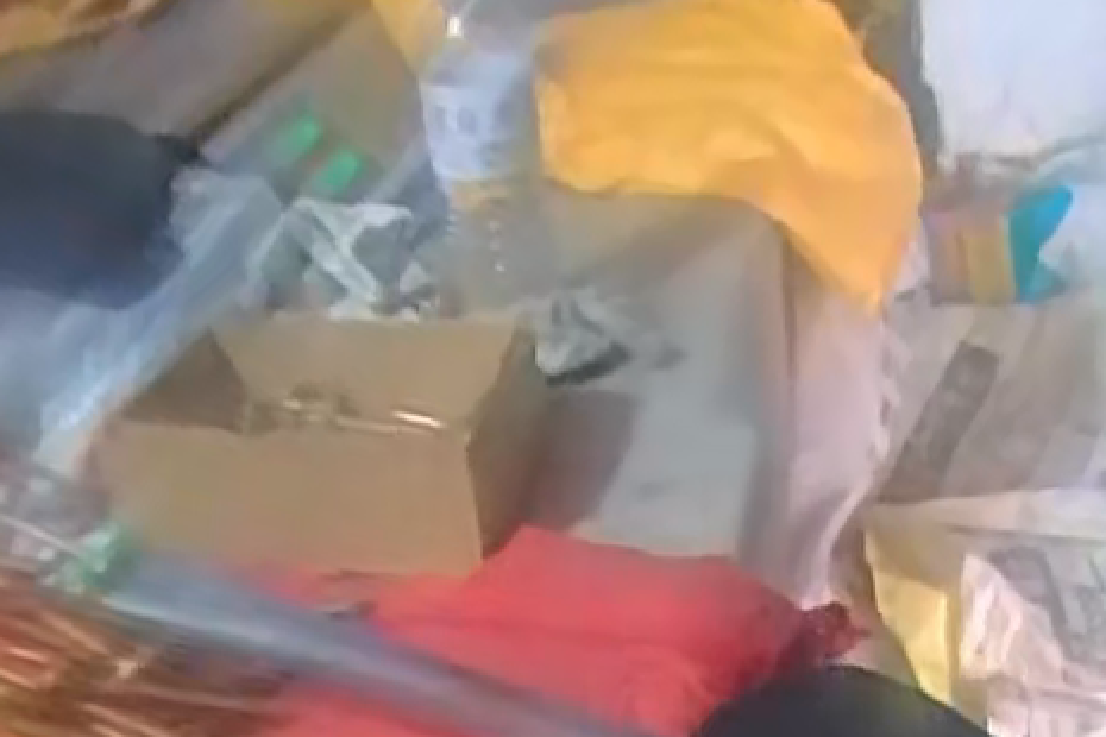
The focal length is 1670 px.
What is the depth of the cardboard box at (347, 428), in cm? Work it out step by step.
Endpoints: (95, 440), (542, 452)
Actual span ~ 22.1 cm
Apparent span = sqrt((542 - 95)**2 + (452 - 440)**2) = 447 px
Depth = focal length * actual span / apparent span = 1670 * 22.1 / 447 = 82.6 cm
